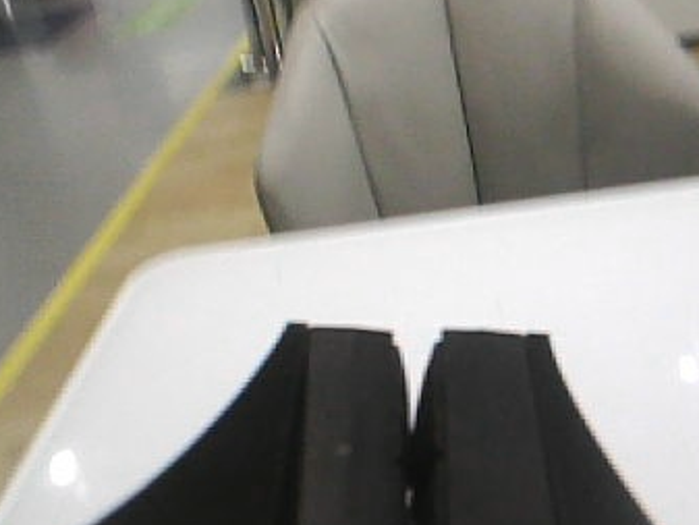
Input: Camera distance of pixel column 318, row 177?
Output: 42.7 inches.
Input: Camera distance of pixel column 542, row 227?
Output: 33.6 inches.
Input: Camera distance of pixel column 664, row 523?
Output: 21.4 inches.
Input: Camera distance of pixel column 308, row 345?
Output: 4.3 inches.
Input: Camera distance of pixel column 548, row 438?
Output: 3.7 inches.
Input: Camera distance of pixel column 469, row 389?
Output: 4.0 inches.
